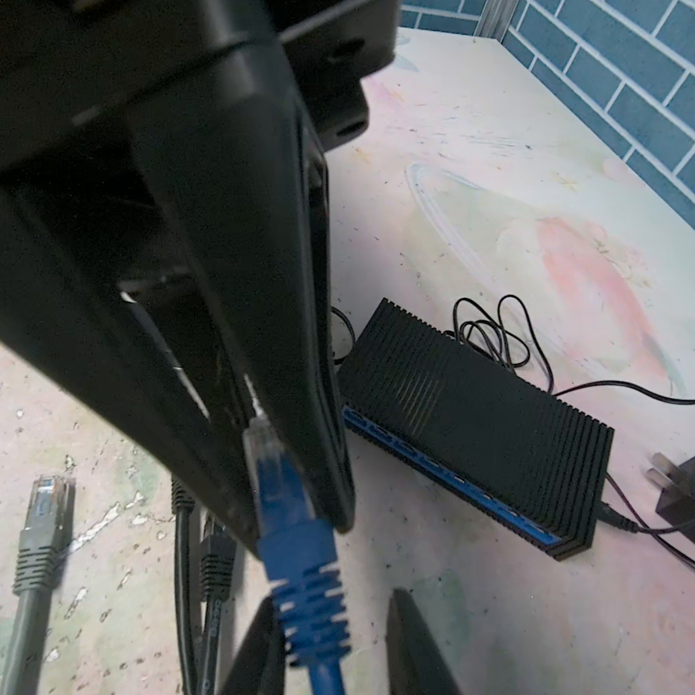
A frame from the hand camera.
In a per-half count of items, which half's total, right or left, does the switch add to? right
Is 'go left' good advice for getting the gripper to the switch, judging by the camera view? no
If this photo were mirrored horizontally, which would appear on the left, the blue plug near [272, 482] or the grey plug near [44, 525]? the blue plug
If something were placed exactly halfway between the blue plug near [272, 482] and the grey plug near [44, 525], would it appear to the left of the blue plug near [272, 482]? yes
